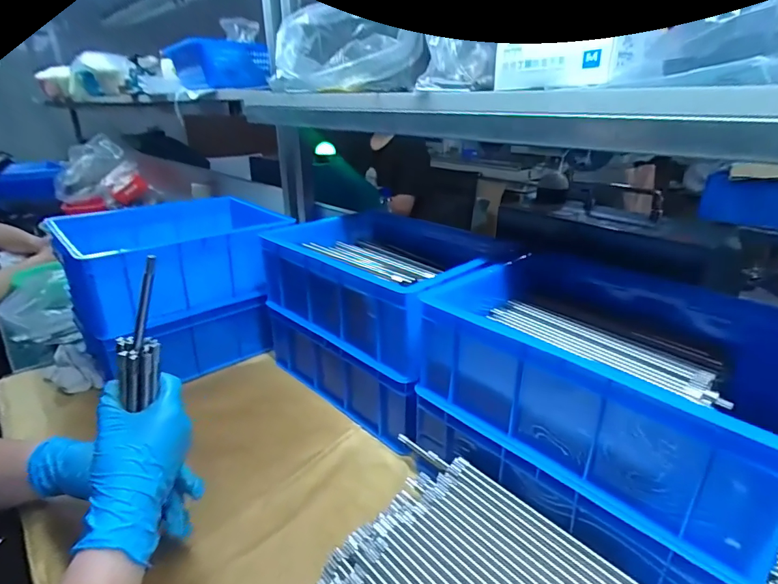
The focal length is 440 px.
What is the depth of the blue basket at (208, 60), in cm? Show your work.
Edges: (161, 56), (269, 56)
Real size ≈ 26.3 cm
Size in the image = 269 - 161 = 108 px
Distance = focal length * real size / size in the image = 440 * 26.3 / 108 = 107.1 cm
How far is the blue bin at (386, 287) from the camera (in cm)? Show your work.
Edges: (261, 252), (516, 252)
Real size ≈ 41.5 cm
Size in the image = 516 - 261 = 255 px
Distance = focal length * real size / size in the image = 440 * 41.5 / 255 = 71.6 cm
